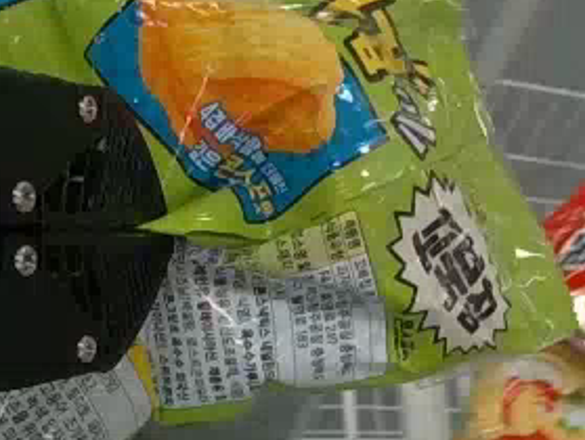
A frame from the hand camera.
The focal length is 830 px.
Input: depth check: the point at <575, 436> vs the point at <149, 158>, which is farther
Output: the point at <575, 436>
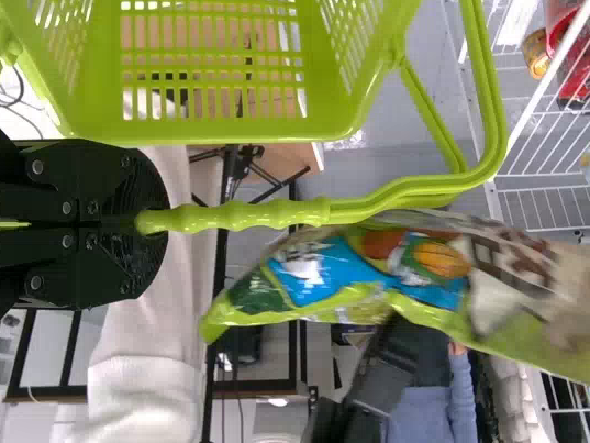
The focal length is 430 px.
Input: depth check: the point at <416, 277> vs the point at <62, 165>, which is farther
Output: the point at <416, 277>
